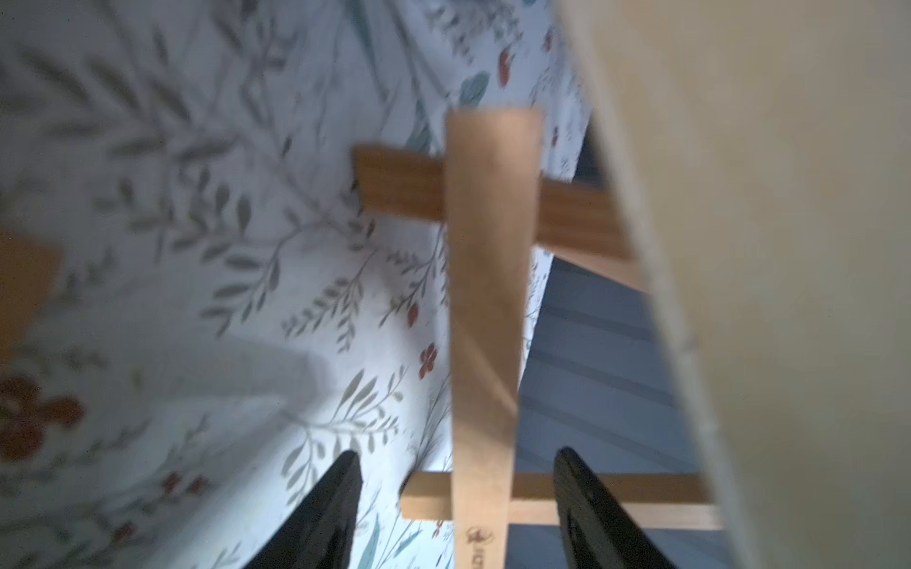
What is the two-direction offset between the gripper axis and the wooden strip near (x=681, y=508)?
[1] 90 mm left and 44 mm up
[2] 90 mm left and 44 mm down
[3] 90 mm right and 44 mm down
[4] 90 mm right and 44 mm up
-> [3]
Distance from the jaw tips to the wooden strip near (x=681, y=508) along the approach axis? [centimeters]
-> 1.4 cm
